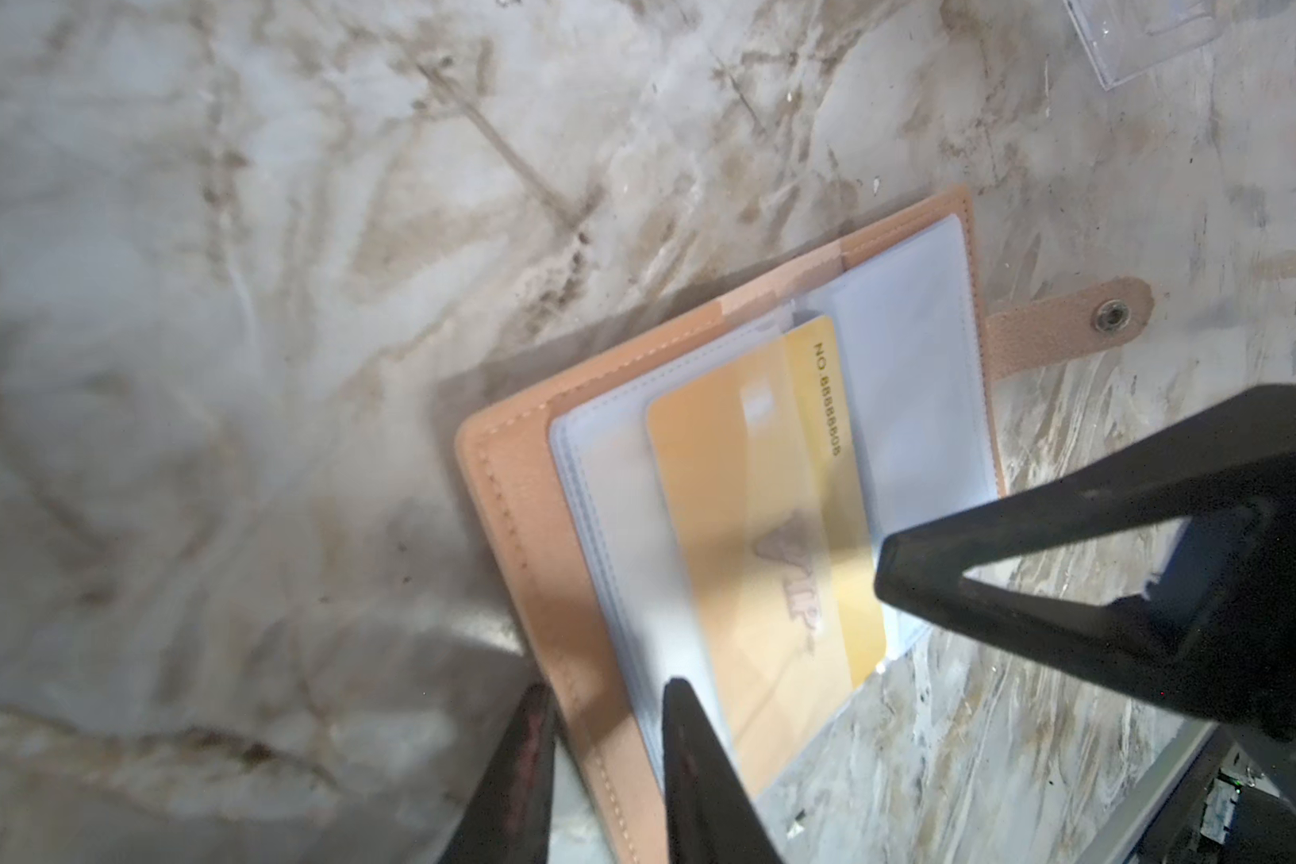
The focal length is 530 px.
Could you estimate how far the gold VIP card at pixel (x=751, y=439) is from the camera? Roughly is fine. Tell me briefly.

Roughly 113 mm from the viewpoint.

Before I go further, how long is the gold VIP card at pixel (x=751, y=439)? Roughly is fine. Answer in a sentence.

I'd say 86 mm.

